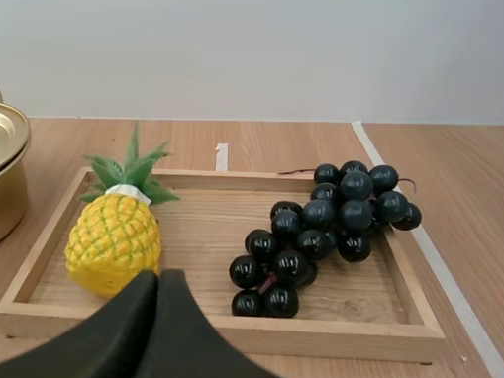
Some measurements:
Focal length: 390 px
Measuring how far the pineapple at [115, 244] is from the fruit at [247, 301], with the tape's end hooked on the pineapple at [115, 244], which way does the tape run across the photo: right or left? right
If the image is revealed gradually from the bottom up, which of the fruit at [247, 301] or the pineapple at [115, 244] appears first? the fruit
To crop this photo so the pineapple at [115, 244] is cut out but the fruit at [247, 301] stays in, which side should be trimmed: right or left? left
